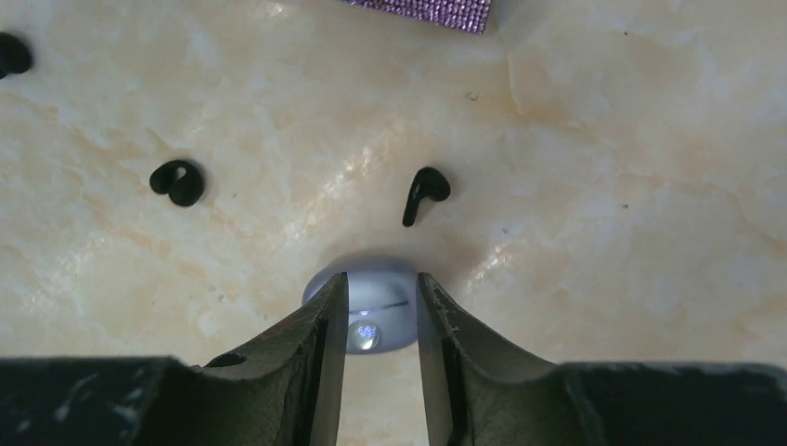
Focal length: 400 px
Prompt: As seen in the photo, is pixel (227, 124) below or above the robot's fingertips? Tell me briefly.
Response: Pixel (227, 124) appears above the robot's fingertips in the photo.

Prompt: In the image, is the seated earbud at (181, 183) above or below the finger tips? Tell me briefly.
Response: The seated earbud at (181, 183) appears above the finger tips in the image.

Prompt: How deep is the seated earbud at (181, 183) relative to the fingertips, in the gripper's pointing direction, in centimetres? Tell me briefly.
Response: About 6.8 cm along the axis.

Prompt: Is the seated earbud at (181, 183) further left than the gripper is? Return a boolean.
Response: True

